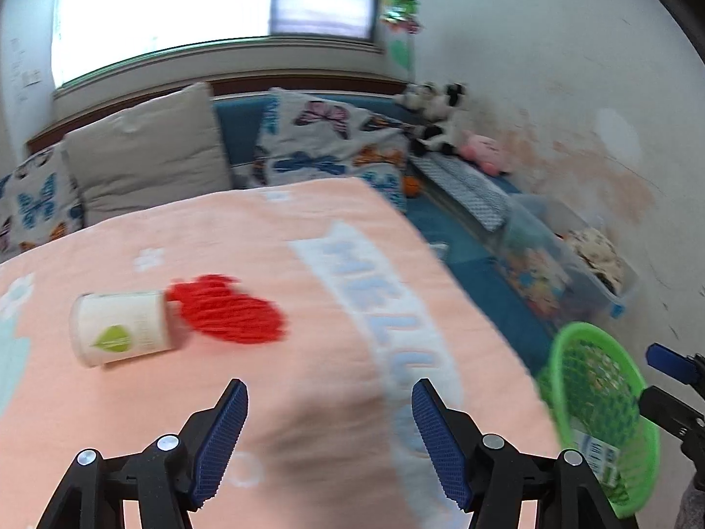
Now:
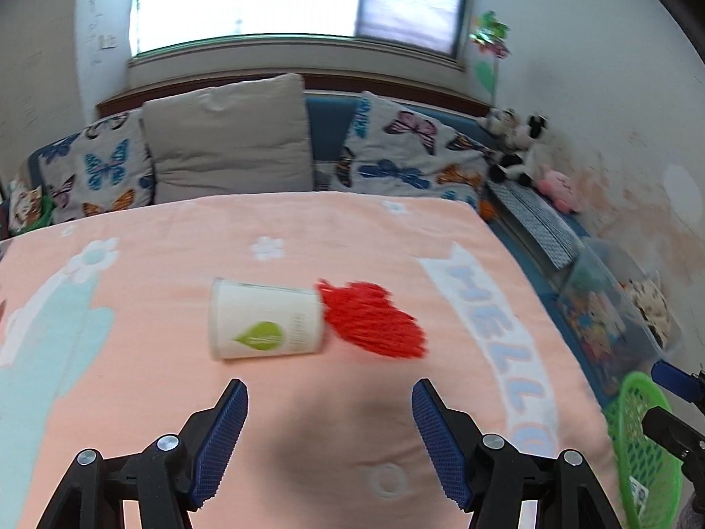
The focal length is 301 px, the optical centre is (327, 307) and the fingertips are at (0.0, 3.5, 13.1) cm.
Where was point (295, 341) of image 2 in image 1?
[144, 340]
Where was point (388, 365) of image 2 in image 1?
[243, 352]
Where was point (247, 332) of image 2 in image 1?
[100, 338]
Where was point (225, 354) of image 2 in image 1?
[96, 360]
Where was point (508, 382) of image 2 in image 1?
[390, 354]
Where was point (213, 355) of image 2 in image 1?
[85, 363]
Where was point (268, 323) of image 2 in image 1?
[116, 327]
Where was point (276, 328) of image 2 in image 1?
[123, 330]
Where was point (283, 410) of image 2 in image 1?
[154, 408]
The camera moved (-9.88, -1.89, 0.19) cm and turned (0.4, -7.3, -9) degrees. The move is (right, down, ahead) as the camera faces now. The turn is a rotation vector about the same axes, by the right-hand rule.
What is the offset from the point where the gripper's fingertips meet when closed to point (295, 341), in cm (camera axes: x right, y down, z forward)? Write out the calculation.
In image 1: (144, 340)
Lens distortion: too large to triangulate
Depth by eye ≈ 22.6 cm
Right of the camera = (x − centre x) × depth / focal length = (295 − 327) × 22.6 / 301 = -2.4 cm
Down from the camera = (y − centre y) × depth / focal length = (341 − 307) × 22.6 / 301 = 2.6 cm
Offset = (right, down, depth) − fingertips = (-2.4, 2.6, 22.6) − (0.0, 3.5, 13.1) = (-2.4, -0.9, 9.5) cm
Between the fingers? no
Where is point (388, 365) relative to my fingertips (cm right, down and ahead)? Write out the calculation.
In image 1: (243, 352)
Lens distortion: small
With the camera's turn undone = (243, 352) rotated by (-0.4, 7.3, 9) degrees = (277, 342)
Parallax in x = 277 − 388 = -111 px
Pixels from centre = 277 − 327 = -50 px
Depth = (focal length × move right − pixels from centre × move ahead) / parallax = (301 × (-9.88) − (-50) × 0.19) / (-111) = (-2973.88 − (-9.5)) / (-111) = -2964.38 / (-111) = 26.7 cm
Right of the camera ≈ 5.6 cm
Down from the camera ≈ 5.3 cm
Offset = (right, down, depth) − fingertips = (5.6, 5.3, 26.7) − (0.0, 3.5, 13.1) = (5.6, 1.8, 13.6) cm
Between the fingers? no
